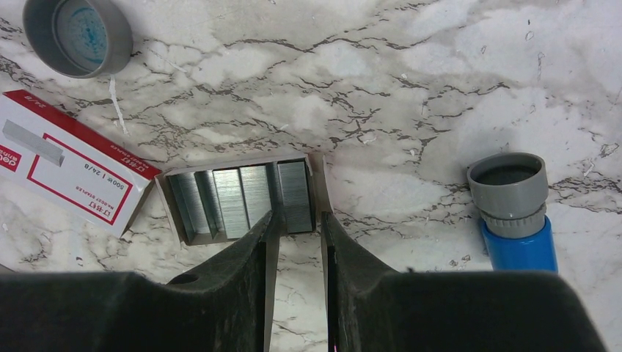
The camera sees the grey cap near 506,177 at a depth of 13 cm.
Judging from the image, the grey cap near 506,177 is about 4 cm long.
